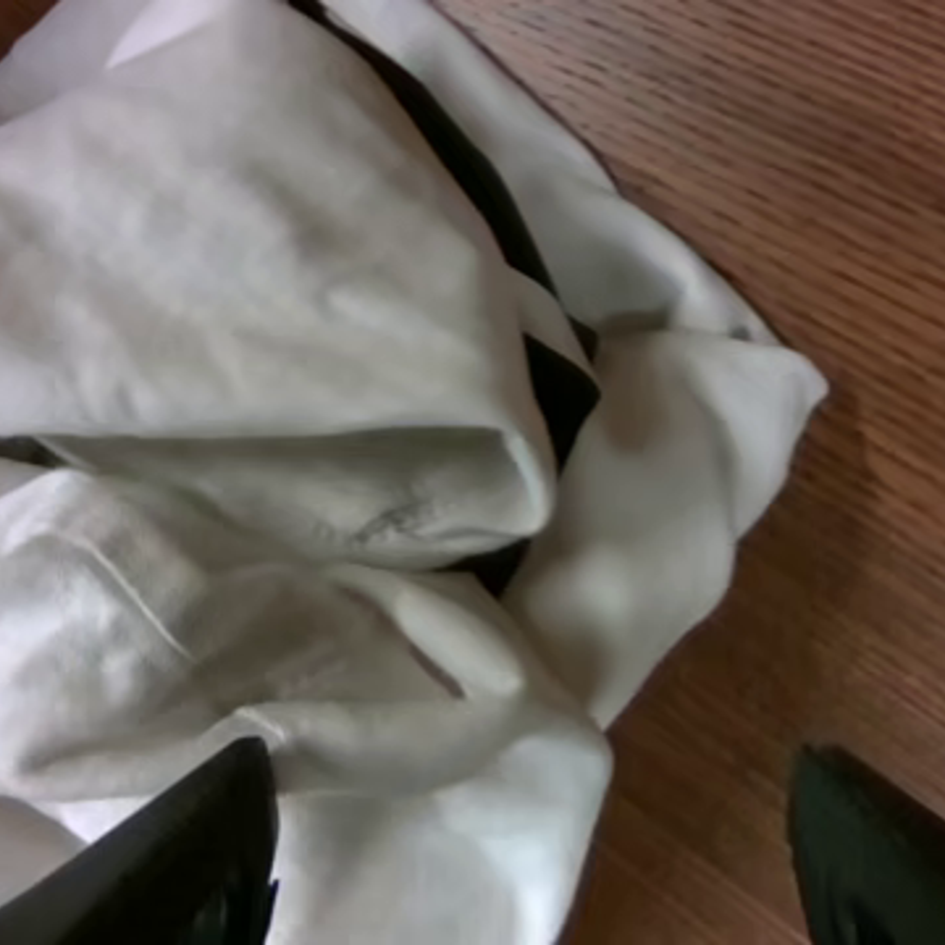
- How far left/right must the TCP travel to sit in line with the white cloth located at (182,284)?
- left 4.9 cm
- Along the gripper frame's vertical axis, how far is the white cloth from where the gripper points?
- up 4.7 cm
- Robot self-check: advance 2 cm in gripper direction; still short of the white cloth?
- yes
